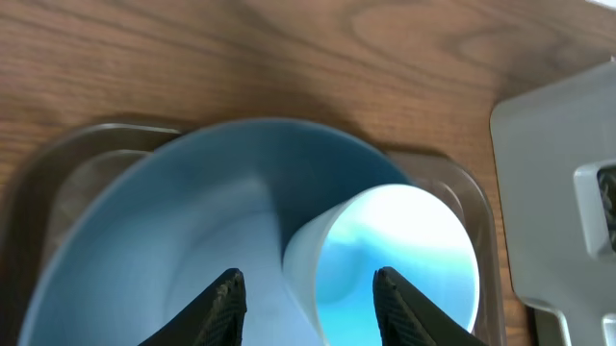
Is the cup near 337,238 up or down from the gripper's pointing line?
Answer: down
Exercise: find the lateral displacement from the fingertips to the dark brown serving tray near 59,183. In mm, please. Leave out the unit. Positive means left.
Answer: +132
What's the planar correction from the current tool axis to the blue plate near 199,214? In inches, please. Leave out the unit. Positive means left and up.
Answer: (+2.4, -1.1)
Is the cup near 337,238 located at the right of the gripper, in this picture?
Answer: Yes.
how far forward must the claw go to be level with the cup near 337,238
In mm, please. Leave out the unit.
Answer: 85
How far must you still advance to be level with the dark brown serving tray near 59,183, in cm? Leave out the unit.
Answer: 7.3
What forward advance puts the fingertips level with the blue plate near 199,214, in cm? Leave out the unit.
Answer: 7.8
